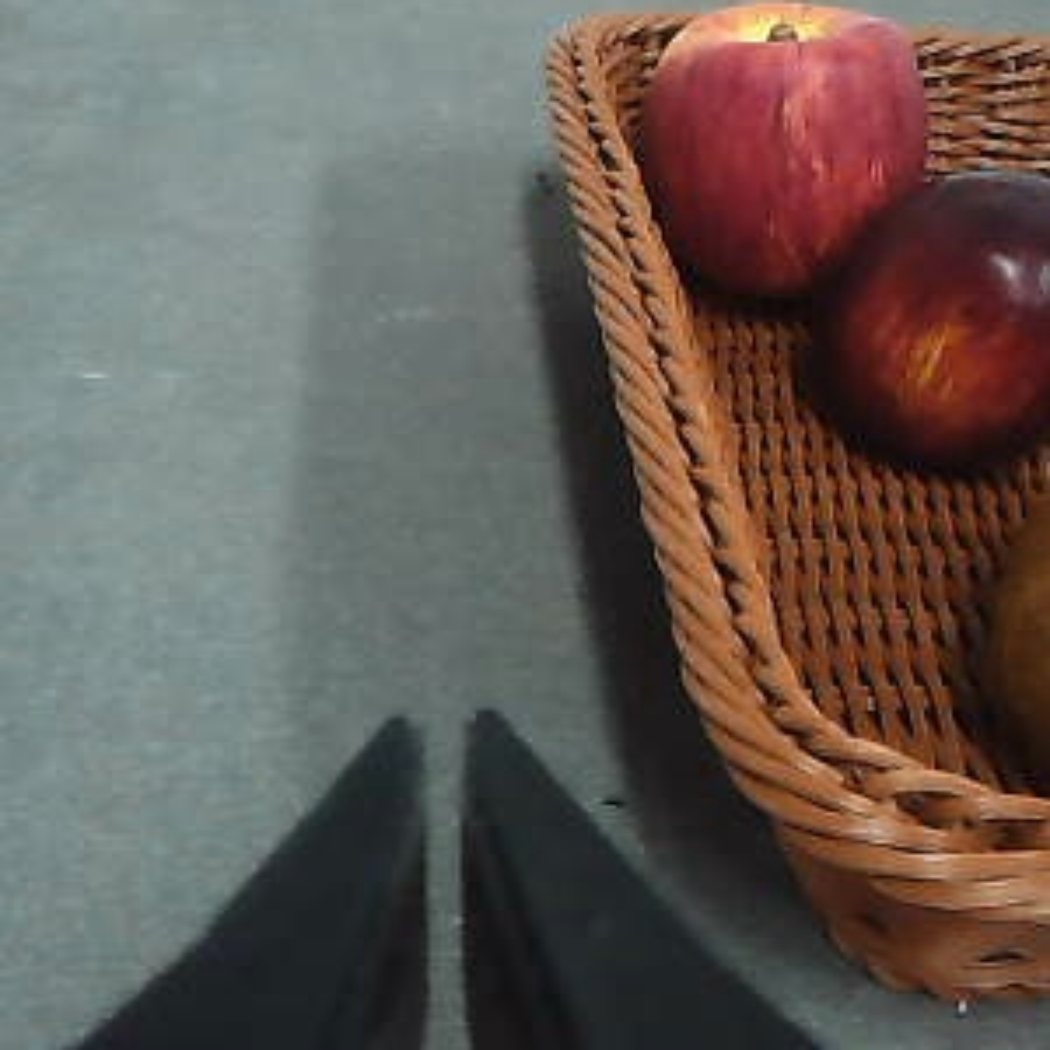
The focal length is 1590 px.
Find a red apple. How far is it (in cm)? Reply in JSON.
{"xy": [782, 131], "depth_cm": 36.5}
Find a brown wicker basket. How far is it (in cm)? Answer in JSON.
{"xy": [827, 572], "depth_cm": 31.9}
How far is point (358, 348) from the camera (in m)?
0.391
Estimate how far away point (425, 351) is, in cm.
39.3
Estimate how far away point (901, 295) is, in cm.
33.2
